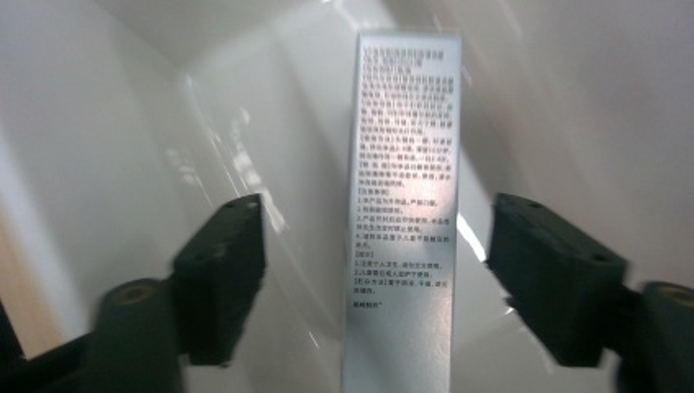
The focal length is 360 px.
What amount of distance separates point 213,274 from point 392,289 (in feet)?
0.199

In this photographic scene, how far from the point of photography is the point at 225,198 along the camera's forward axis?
0.688 ft

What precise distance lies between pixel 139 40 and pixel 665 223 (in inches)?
12.76

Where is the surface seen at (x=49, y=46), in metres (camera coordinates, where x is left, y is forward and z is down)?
(0.181, 0.216, -0.091)

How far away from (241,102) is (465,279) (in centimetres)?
16.6

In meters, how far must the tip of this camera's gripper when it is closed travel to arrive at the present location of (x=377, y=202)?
0.005

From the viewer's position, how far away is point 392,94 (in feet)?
0.372

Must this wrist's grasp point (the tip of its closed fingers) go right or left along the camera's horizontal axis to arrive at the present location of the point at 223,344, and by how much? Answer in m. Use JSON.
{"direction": "left", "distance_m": 0.035}

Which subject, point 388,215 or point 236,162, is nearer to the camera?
point 388,215

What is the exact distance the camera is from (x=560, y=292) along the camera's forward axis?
0.248 feet

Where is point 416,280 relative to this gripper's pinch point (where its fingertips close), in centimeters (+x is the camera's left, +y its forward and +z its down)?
(-1.3, 0.0, 2.0)

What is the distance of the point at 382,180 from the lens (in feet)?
0.373

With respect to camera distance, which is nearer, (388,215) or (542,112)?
(388,215)

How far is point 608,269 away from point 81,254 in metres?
0.256

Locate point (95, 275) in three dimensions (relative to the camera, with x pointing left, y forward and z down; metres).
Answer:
(0.150, 0.211, 0.048)

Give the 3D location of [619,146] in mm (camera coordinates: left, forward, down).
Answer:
(-153, 198, -28)

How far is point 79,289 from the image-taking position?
8.34 inches

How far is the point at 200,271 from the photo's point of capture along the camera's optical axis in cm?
7.0

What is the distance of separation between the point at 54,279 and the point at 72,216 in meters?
0.039

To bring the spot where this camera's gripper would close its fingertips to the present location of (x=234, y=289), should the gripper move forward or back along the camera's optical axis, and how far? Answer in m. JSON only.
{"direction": "back", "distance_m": 0.033}

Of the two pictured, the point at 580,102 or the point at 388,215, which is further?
the point at 580,102

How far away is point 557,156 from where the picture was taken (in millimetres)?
200

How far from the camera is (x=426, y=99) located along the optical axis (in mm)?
113

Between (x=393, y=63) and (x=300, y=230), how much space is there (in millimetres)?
120

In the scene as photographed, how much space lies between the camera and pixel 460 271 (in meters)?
0.202
